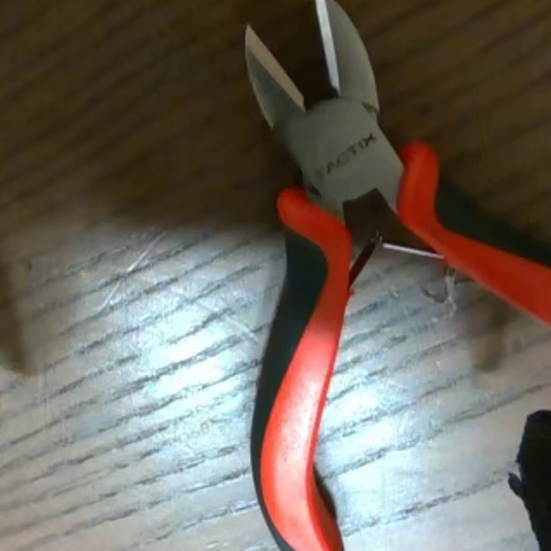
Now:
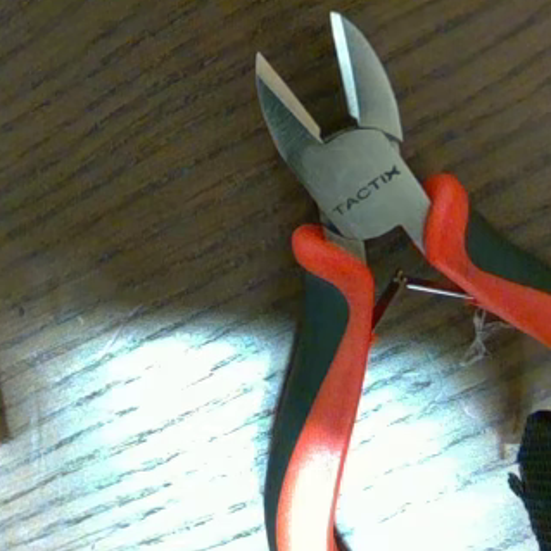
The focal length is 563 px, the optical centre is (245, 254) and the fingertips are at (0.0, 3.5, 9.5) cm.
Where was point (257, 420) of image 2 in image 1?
[245, 369]
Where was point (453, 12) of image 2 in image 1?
out of view
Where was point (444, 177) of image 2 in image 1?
[418, 145]
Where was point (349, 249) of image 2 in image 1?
[329, 211]
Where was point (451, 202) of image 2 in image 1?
[423, 169]
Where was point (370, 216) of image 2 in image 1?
[349, 180]
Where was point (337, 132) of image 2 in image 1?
[319, 101]
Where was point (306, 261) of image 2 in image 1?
[290, 222]
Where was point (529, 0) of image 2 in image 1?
out of view
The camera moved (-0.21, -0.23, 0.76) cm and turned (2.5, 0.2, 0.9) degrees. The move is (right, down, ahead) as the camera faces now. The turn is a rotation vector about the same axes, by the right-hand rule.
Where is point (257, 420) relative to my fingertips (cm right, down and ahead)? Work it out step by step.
Match in image 1: (245, 369)
Lens distortion: small
Without the rotation = (245, 369) rotated by (-2.5, -0.2, -0.9) degrees = (245, 395)
Parallax in y = 395 − 420 = -25 px
Pixels from centre = 395 − 254 = 141 px
Depth = (focal length × move down − pixels from centre × move ahead) / parallax = (563 × (-0.23) − 141 × 0.76) / (-25) = (-129.49 − 107.16) / (-25) = -236.65 / (-25) = 9.5 cm
Right of the camera = (x − centre x) × depth / focal length = (257 − 245) × 9.5 / 563 = 0.2 cm
Down from the camera = (y − centre y) × depth / focal length = (420 − 254) × 9.5 / 563 = 2.8 cm
From the fingertips = (right, down, depth) − fingertips = (0.2, 2.8, 9.5) − (0.0, 3.5, 9.5) = (0.2, -0.7, 0.0) cm
Is that point where the fingertips would close? yes
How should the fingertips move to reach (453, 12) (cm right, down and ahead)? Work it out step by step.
Match in image 1: out of view, so can't triangulate
Depth by eye ≈ 7.7 cm
Right of the camera = (x − centre x) × depth / focal length = (453 − 245) × 7.7 / 563 = 2.8 cm
Down from the camera = (y − centre y) × depth / focal length = (12 − 254) × 7.7 / 563 = -3.3 cm
From the fingertips = (right, down, depth) − fingertips = (2.8, -3.3, 7.7) − (0.0, 3.5, 9.5) = (2.8, -6.8, -1.8) cm
Is that point where the fingertips would close? no
